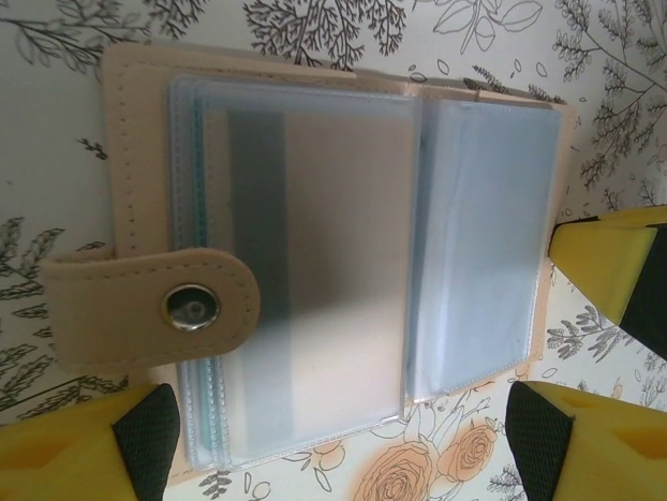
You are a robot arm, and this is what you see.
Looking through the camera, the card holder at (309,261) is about 107 millimeters away.
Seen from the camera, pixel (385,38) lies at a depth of 114 millimeters.
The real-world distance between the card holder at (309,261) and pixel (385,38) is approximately 65 millimeters.
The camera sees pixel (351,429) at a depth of 126 millimeters.
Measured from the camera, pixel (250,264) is 100 millimeters away.
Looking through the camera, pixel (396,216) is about 118 millimeters away.
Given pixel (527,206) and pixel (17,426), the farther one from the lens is pixel (527,206).
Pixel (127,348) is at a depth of 74 millimeters.
